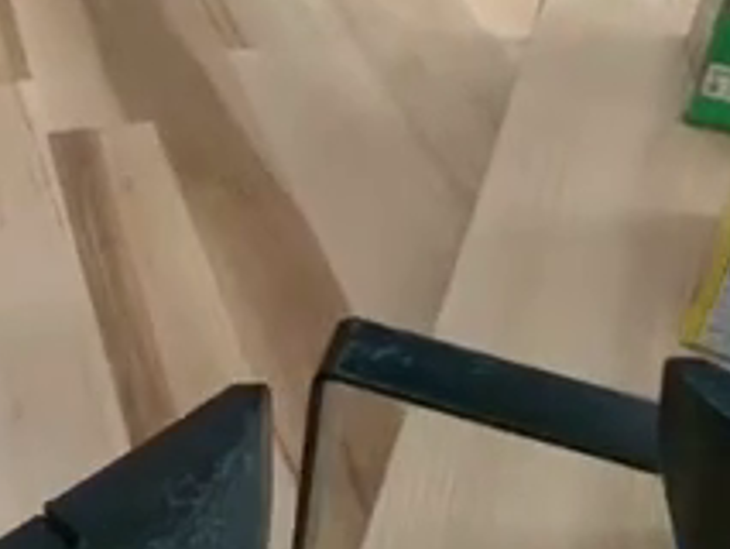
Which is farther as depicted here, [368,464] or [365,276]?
[365,276]

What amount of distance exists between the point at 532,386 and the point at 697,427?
47mm

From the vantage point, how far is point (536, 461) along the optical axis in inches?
12.04

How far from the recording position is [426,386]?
14.0 centimetres

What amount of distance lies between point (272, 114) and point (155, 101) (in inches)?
2.02

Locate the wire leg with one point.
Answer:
(436, 382)

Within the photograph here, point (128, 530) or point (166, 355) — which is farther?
point (166, 355)

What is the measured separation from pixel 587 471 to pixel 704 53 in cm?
18.7

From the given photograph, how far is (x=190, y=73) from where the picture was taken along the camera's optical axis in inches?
19.76

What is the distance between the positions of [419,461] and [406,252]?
141 mm

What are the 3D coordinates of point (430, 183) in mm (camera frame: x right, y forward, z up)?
(27, 462, 38)

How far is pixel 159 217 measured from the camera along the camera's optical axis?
0.428 meters

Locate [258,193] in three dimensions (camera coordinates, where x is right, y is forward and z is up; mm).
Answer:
(-42, 446, 33)

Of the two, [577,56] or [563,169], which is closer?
[563,169]

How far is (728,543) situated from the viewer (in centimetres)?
8.9

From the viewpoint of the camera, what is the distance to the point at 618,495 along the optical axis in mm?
300

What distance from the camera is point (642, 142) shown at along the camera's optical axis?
0.423m

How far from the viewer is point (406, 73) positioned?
522mm
